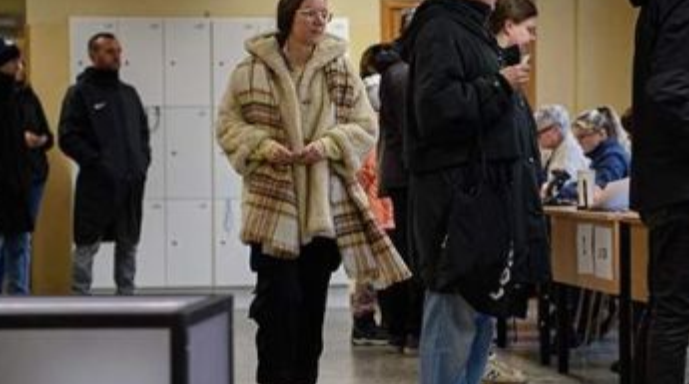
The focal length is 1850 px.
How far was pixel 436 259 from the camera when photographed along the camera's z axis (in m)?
5.00

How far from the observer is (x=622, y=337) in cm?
679

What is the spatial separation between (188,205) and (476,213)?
775cm

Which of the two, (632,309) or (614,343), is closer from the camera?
(632,309)

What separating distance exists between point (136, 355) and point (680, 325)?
325 centimetres

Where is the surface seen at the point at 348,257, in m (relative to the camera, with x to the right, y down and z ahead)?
(0.01, 0.20, 5.85)

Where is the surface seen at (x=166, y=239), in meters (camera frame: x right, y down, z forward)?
(-1.20, 0.32, 12.60)

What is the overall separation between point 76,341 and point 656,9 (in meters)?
3.29

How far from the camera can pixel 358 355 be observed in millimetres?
8372

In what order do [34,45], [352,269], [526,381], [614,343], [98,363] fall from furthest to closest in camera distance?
[34,45]
[614,343]
[526,381]
[352,269]
[98,363]

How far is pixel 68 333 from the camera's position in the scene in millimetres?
1882

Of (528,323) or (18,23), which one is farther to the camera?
(18,23)

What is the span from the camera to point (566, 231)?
25.1 ft

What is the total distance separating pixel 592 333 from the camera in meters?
8.59

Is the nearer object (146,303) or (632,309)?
(146,303)

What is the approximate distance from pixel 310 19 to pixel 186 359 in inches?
159

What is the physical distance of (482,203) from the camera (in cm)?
500

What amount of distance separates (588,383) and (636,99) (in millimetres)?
2530

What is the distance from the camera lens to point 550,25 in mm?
12800

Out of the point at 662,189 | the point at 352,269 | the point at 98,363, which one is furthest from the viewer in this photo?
the point at 352,269

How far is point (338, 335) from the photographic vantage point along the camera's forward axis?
938 cm

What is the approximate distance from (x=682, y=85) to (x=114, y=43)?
5936mm

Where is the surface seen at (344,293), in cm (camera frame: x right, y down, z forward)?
(0, 67, 1235)
